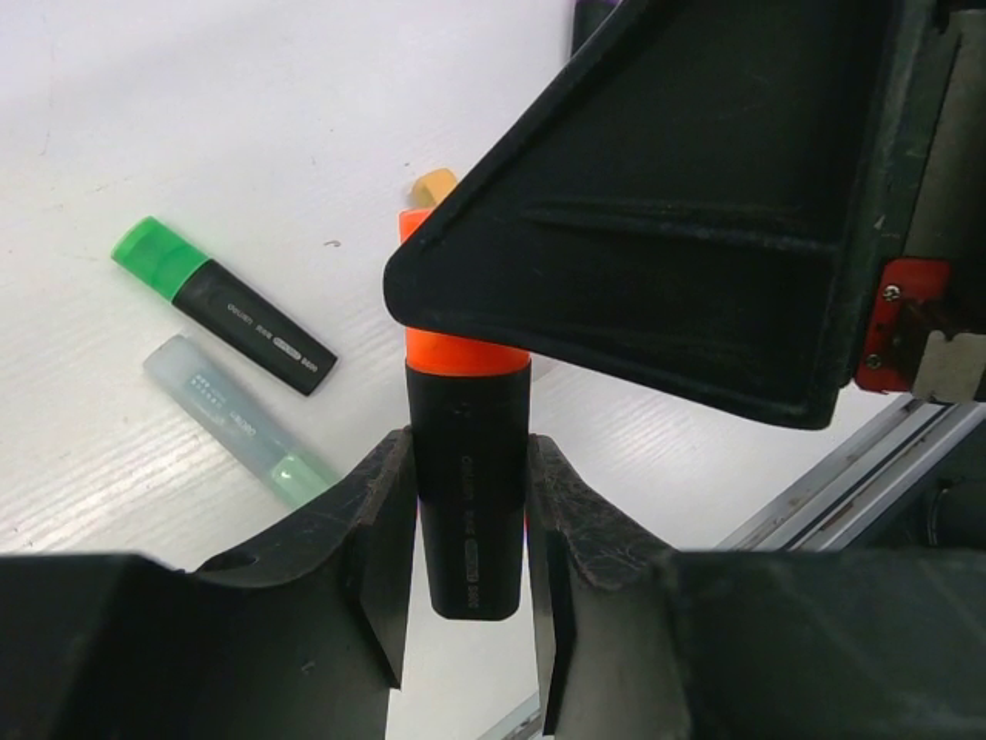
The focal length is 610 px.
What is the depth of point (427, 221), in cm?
10.7
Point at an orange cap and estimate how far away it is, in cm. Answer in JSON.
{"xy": [436, 353], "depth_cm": 12.3}
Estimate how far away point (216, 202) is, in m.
0.29
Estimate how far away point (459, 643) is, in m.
0.29
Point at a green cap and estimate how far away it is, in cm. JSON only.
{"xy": [151, 253], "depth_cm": 26.2}
